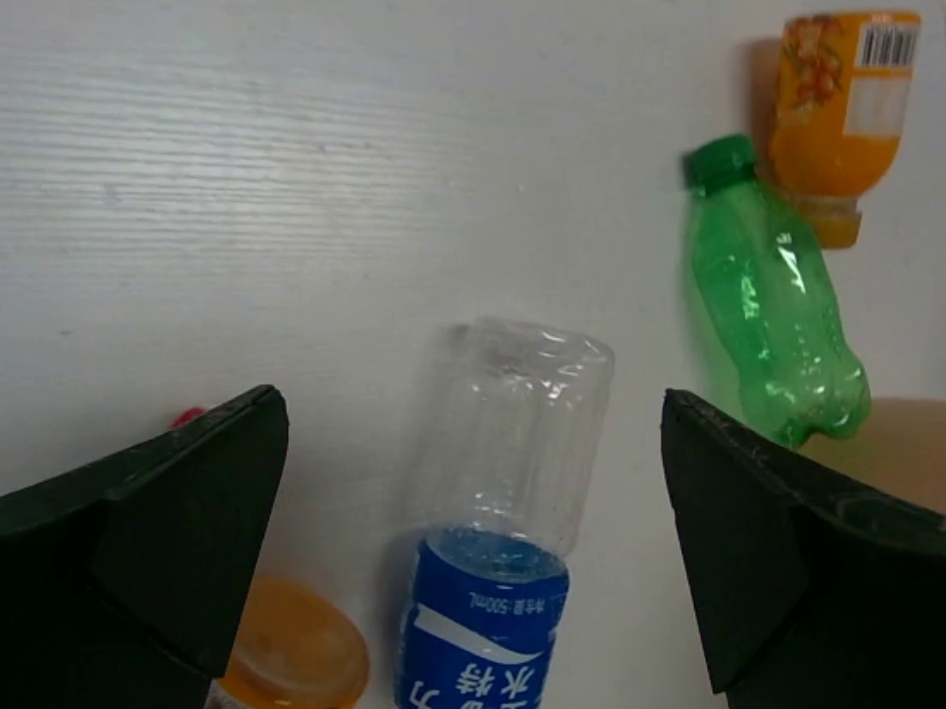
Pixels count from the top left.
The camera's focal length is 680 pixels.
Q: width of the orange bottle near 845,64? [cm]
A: 6.2 centimetres
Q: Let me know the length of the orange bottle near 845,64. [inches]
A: 4.3 inches
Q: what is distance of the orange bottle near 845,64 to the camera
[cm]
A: 32.5 centimetres
